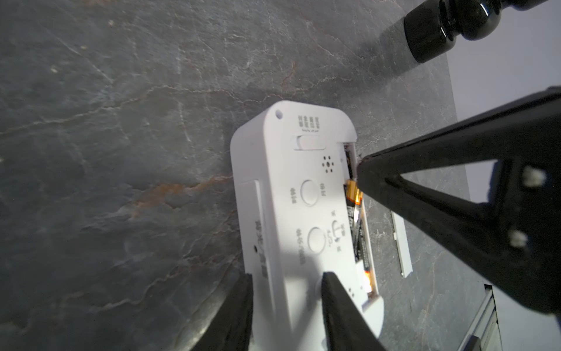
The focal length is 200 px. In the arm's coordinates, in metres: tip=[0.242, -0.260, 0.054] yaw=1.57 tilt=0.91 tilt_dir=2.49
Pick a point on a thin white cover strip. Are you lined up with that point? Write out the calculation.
Thin white cover strip: at (401, 242)
Where the gripper would land if it went straight down: (282, 284)
Error right in the picture ≈ 0.206 m
Error up in the picture ≈ 0.001 m
Picture right, in the arm's axes = (cos(yaw), sin(yaw)) = (cos(1.57), sin(1.57)) = (0.001, 1.000)
Picture up, in the arm's axes = (-sin(yaw), cos(yaw)) = (-1.000, 0.001)
Move = error right * picture right + error up * picture up = 0.206 * (0.001, 1.000) + 0.001 * (-1.000, 0.001) = (-0.001, 0.206) m
New position = tip + move = (0.242, -0.260) + (-0.001, 0.206) = (0.241, -0.054) m
Distance to move = sqrt((-0.001)^2 + 0.206^2) = 0.206 m
Lined up (within 0.02 m)? 0.206 >= 0.02, so no
